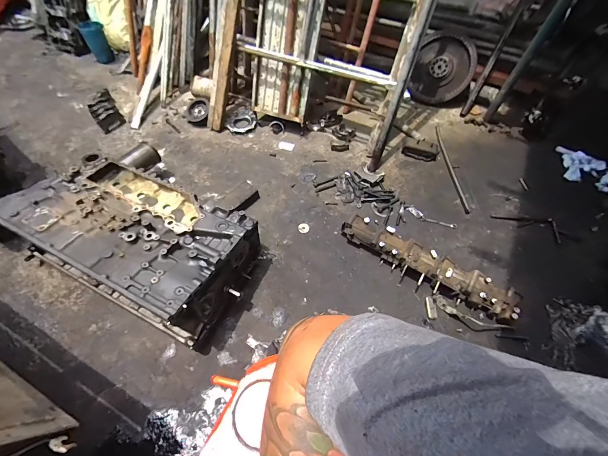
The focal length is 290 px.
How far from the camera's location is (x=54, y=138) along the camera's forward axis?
184.9cm

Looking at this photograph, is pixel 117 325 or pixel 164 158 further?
pixel 164 158

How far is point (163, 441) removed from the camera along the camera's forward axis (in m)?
1.053

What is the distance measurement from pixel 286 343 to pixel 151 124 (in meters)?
2.168

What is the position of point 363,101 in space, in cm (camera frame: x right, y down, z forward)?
(44.3, -94.2, 213.0)

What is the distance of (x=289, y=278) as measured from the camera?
1.418m

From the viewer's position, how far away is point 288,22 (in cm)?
168.8

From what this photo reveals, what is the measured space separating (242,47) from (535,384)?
206.7 centimetres

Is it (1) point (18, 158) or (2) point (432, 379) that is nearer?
(2) point (432, 379)

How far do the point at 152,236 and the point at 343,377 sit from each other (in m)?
1.104

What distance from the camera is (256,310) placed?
134.0 cm

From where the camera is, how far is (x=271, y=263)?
1.459 m

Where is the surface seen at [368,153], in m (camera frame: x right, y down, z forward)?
(0.415, -0.481, 1.841)

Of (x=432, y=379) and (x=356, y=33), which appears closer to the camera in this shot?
(x=432, y=379)

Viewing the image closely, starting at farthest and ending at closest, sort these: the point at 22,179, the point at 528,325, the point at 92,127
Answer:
1. the point at 92,127
2. the point at 22,179
3. the point at 528,325

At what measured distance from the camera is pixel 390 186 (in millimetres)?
1698

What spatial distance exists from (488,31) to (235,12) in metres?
1.662

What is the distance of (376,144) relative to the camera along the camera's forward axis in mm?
1728

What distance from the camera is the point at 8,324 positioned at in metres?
1.255

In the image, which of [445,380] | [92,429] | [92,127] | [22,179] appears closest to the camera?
[445,380]

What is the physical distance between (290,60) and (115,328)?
172.2 centimetres

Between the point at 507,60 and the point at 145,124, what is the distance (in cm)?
241.9

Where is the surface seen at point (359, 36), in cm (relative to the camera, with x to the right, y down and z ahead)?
(36.6, -127.1, 188.8)
